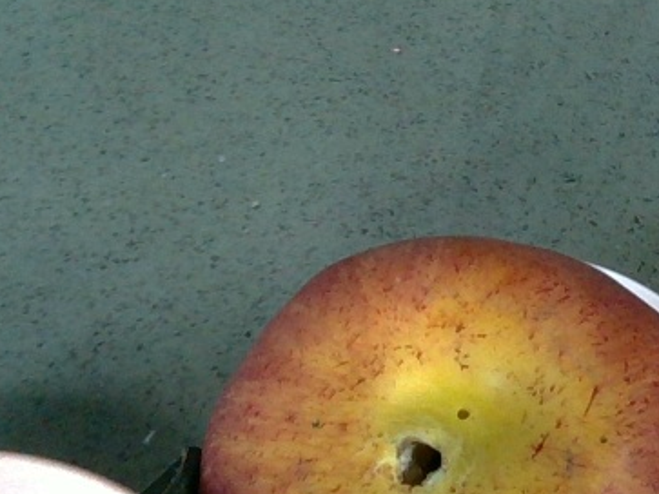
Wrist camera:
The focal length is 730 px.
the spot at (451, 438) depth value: 8.1 centimeters
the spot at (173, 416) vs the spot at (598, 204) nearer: the spot at (173, 416)
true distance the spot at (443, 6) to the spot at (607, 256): 16.2 centimeters
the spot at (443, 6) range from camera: 37.2 centimeters
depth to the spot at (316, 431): 8.5 centimeters
